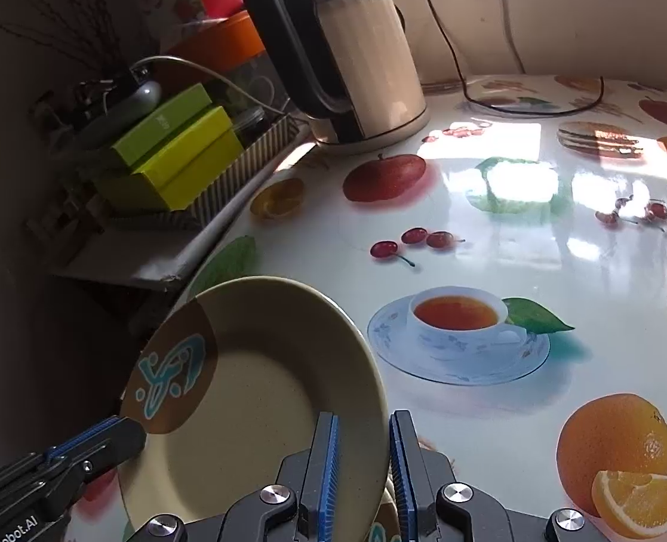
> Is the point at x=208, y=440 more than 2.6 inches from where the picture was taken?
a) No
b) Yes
b
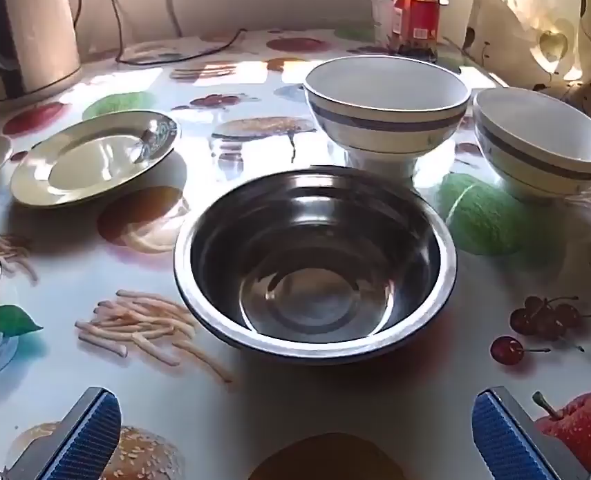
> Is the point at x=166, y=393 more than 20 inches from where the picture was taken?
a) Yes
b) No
b
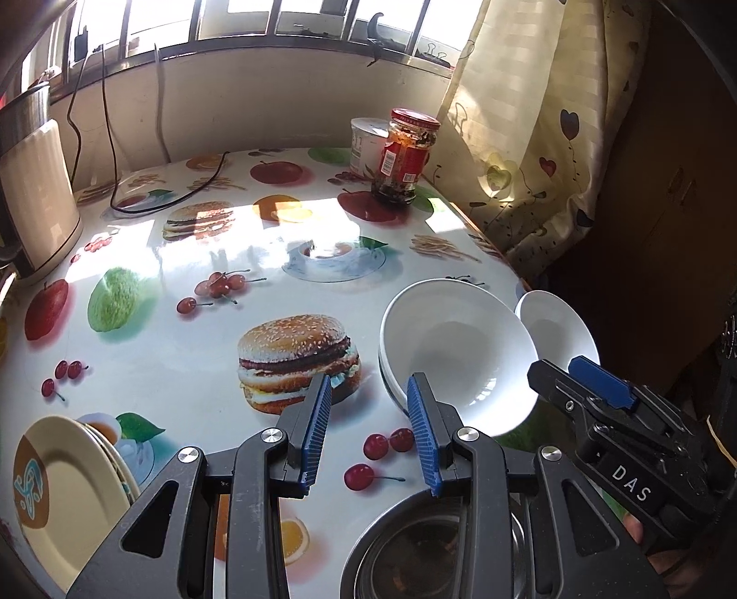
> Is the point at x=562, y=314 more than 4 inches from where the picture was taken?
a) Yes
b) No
a
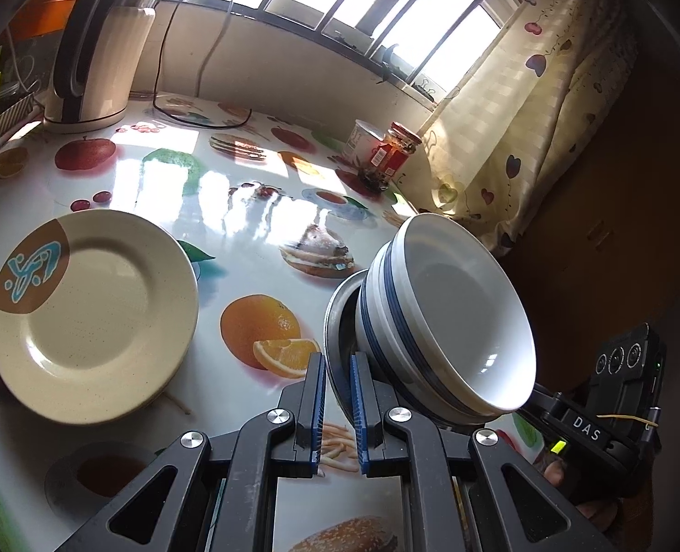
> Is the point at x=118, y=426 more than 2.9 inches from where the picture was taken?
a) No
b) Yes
b
